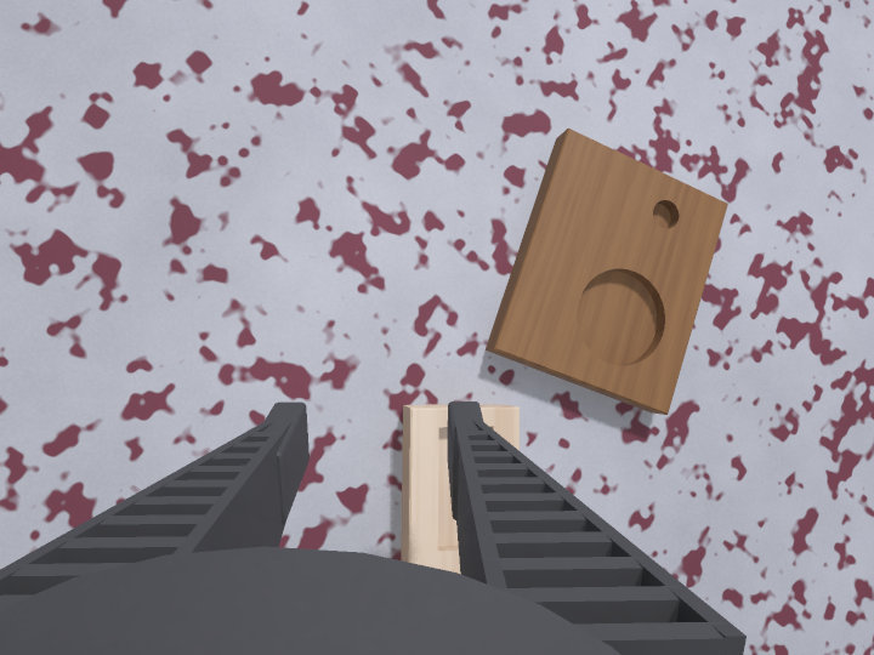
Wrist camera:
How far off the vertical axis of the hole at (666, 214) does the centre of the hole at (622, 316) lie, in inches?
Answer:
1.5
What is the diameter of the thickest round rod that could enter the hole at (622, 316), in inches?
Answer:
1.2
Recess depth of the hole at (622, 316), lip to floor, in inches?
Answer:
0.2
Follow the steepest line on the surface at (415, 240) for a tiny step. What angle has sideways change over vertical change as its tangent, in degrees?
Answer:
90
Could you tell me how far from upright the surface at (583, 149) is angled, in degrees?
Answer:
90
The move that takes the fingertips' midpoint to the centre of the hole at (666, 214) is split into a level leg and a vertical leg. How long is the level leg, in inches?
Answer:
4.6
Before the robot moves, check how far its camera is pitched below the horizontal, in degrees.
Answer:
77
